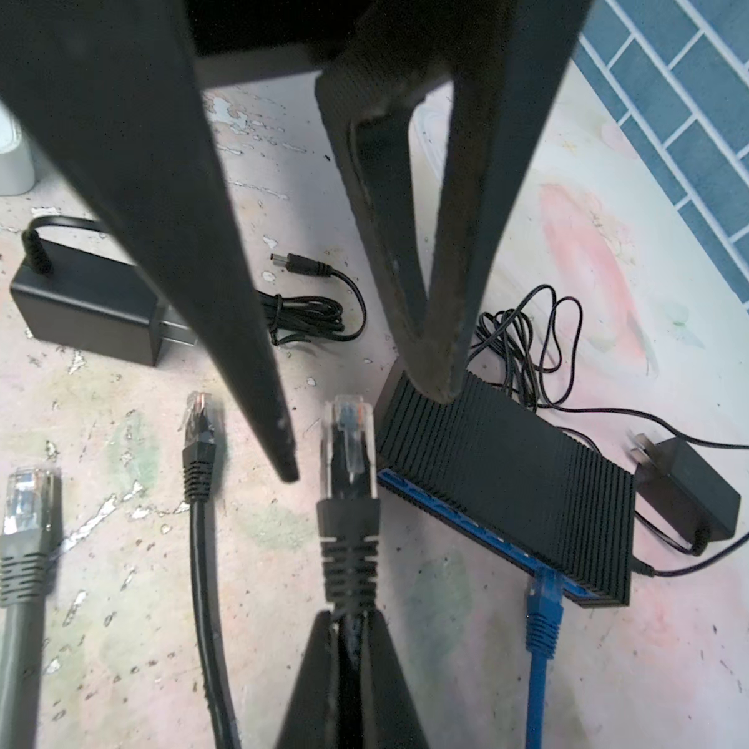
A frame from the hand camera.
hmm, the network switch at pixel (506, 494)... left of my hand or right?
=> right
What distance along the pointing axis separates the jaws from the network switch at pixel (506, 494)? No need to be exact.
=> 10 centimeters
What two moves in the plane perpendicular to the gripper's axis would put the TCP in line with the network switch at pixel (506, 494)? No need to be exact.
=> 8 centimeters right, then 4 centimeters down
